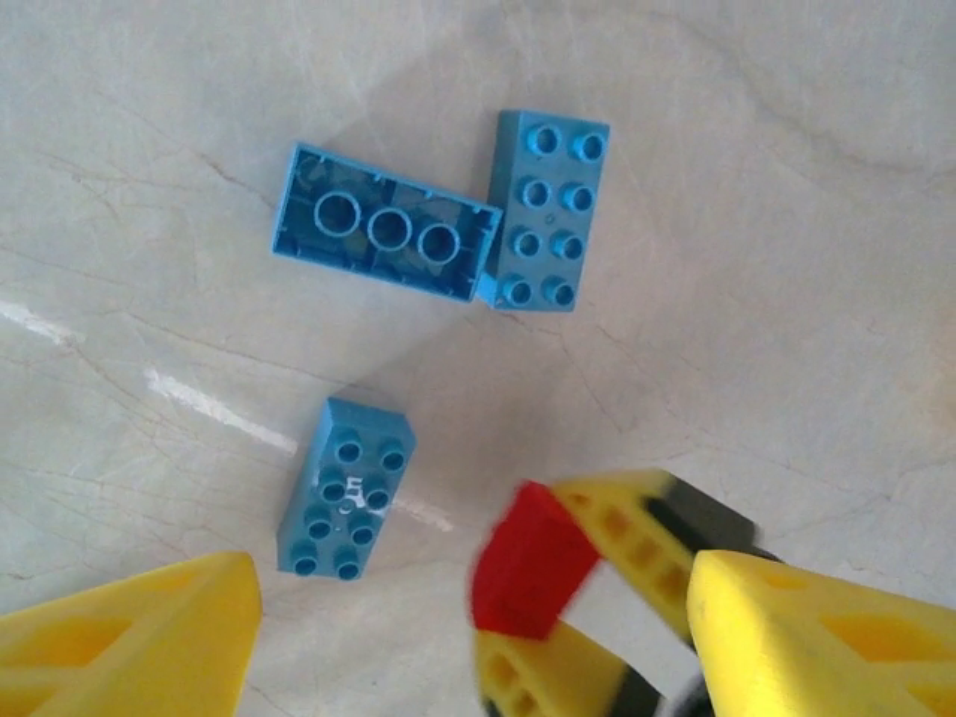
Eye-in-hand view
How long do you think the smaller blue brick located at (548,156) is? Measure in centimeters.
~6.2 cm.
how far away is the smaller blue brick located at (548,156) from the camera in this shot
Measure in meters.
~0.180 m.
